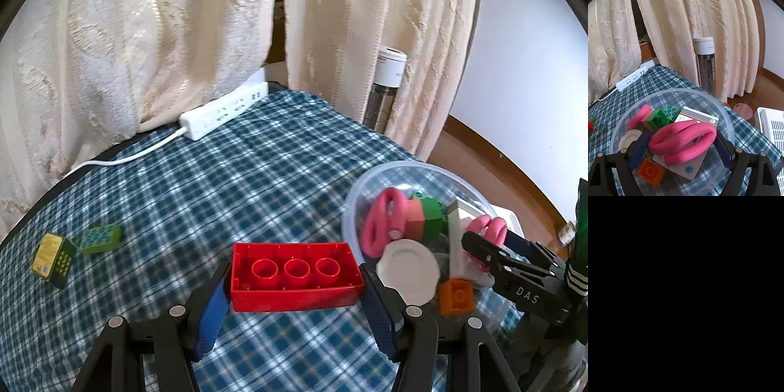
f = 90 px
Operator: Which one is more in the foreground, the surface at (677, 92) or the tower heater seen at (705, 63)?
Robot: The surface at (677, 92).
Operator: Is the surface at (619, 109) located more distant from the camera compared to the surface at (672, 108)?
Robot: Yes.
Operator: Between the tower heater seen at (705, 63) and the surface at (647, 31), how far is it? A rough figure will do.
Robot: 369 mm.
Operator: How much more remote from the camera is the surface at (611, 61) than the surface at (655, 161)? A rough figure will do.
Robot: 251 mm.
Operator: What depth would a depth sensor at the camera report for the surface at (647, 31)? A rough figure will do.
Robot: 361 mm.
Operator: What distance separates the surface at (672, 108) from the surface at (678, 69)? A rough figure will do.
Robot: 390 mm.
